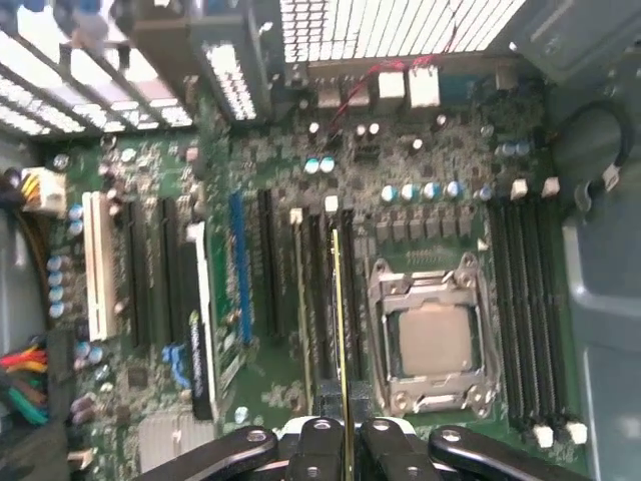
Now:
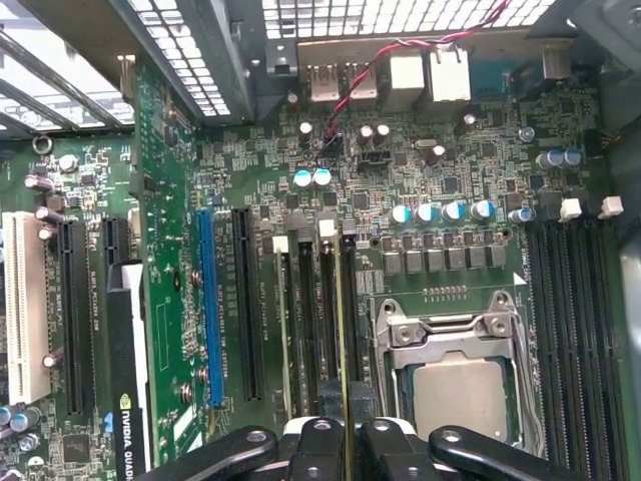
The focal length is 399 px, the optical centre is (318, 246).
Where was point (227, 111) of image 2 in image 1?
[254, 116]
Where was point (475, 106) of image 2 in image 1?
[446, 110]
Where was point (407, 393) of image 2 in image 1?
[394, 333]
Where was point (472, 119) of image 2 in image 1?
[443, 120]
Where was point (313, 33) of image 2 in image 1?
[320, 58]
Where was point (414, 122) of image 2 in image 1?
[398, 122]
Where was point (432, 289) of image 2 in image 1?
[413, 252]
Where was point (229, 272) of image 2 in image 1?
[255, 240]
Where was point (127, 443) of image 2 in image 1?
[195, 346]
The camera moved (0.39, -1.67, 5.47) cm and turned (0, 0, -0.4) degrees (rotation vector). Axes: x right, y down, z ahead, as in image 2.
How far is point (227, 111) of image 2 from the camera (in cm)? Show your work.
In image 1: (254, 116)
Lens distortion: small
Without the rotation = (254, 116) rotated by (0, 0, 0.4) degrees = (255, 116)
Parallax in x = 255 − 227 = 28 px
Pixels from centre = 255 − 318 = -63 px
Depth = (focal length × move right − pixels from centre × move ahead) / parallax = (399 × 0.39 − (-63) × 5.47) / 28 = (155.61 − (-344.61)) / 28 = 500.22 / 28 = 17.9 cm
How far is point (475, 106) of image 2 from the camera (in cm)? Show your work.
In image 1: (446, 110)
Lens distortion: small
Without the rotation = (446, 110) rotated by (0, 0, 0.4) degrees = (447, 111)
Parallax in x = 447 − 475 = -28 px
Pixels from centre = 447 − 318 = 129 px
Depth = (focal length × move right − pixels from centre × move ahead) / parallax = (399 × 0.39 − 129 × 5.47) / (-28) = (155.61 − 705.63) / (-28) = -550.02 / (-28) = 19.6 cm
